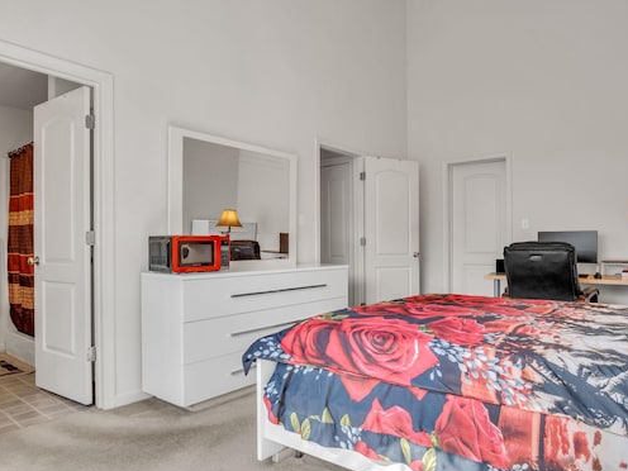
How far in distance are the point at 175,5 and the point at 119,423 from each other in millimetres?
2714

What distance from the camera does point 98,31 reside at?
290 centimetres

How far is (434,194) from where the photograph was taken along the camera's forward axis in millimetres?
5660

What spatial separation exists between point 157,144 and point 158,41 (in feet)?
2.31

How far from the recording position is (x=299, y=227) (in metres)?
4.30

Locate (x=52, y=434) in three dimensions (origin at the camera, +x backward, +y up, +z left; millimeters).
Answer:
(-2481, -1039, 1361)

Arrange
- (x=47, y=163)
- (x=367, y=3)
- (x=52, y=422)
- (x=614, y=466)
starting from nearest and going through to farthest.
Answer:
(x=614, y=466)
(x=52, y=422)
(x=47, y=163)
(x=367, y=3)

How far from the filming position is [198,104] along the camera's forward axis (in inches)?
135

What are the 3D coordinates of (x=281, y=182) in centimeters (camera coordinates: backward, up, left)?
(-407, 45, 28)

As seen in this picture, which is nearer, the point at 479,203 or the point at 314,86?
the point at 314,86

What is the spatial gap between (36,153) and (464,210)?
4.35 m

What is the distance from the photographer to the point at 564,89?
191 inches

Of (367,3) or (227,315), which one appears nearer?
(227,315)

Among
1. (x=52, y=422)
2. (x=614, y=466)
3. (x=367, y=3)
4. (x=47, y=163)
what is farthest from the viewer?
(x=367, y=3)

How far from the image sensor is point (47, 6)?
8.77 feet

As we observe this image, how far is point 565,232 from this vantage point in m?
4.66

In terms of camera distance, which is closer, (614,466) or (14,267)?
(614,466)

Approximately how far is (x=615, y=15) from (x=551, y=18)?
23.3 inches

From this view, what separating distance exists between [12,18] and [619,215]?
5.06 meters

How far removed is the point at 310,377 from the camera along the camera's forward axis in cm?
187

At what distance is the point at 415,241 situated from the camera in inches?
212

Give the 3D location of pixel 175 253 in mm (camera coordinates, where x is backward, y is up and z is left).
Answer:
(-2863, -111, 834)

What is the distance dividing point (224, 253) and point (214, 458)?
54.5 inches
